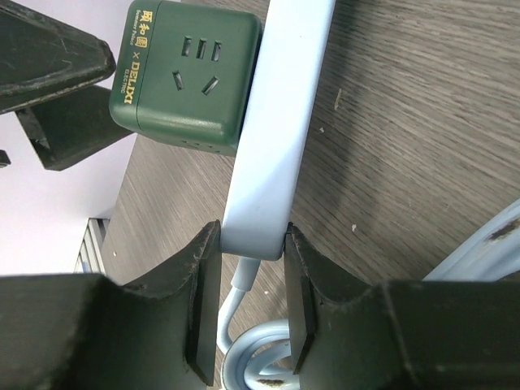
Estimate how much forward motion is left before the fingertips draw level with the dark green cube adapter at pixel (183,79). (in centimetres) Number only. 3.6
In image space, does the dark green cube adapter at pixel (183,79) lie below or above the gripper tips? above
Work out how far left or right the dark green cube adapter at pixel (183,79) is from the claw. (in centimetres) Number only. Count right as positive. -2.9
